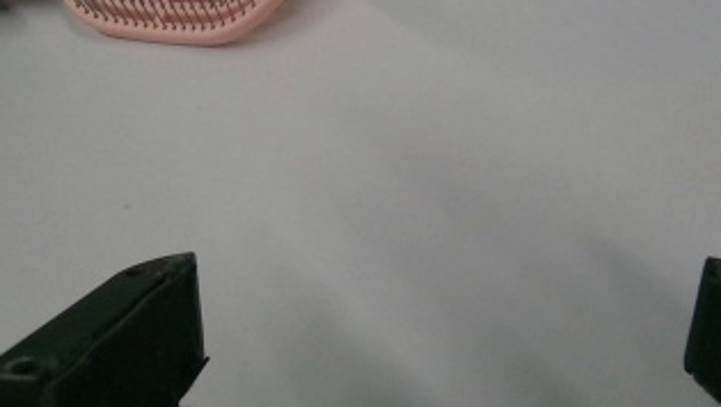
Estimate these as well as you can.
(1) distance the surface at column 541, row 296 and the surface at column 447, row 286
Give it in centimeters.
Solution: 2.6 centimetres.
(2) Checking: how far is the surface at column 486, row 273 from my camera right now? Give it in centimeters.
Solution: 14.1 centimetres.
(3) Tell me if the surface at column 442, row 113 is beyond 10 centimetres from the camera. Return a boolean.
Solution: True
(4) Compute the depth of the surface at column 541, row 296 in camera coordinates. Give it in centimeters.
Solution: 13.5 centimetres.
